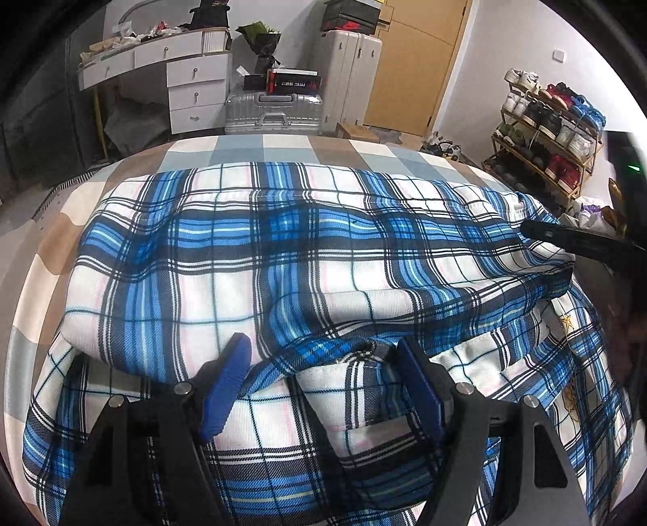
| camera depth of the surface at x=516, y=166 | 110 centimeters |
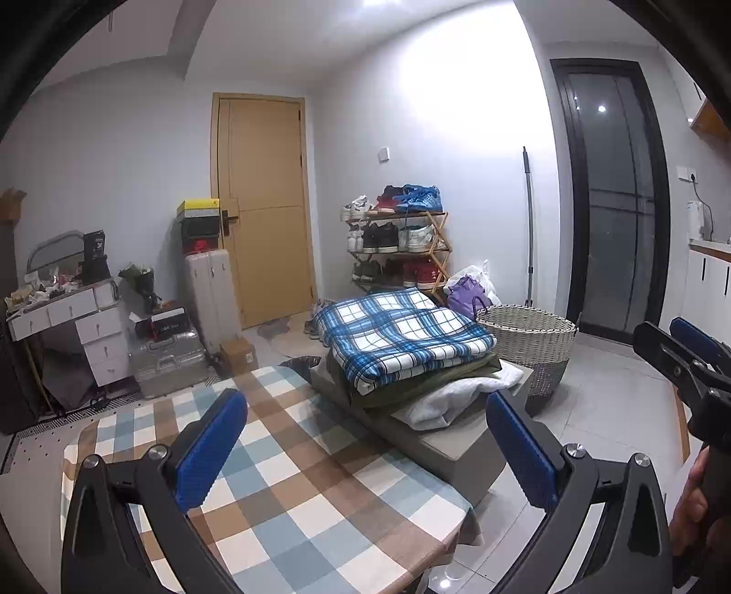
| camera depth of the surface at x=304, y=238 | 243 centimeters |
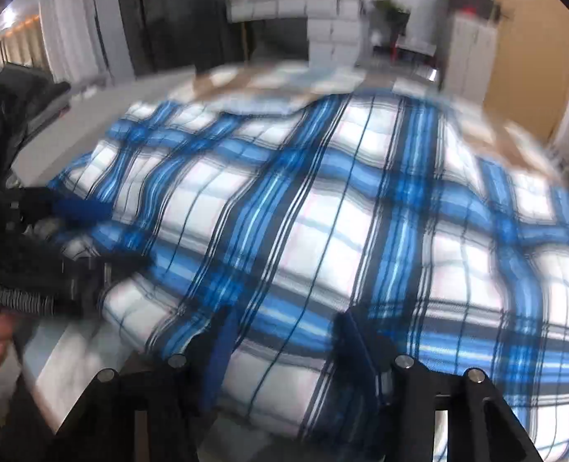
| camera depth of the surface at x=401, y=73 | 117 centimeters |
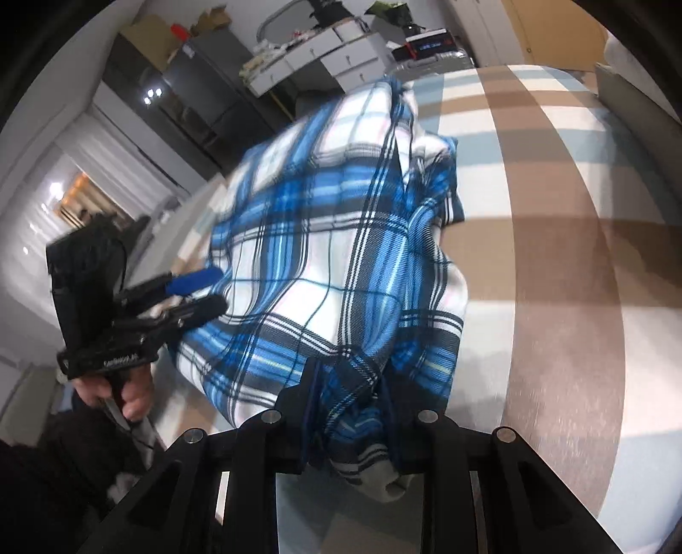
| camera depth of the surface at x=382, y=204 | 12 centimeters |
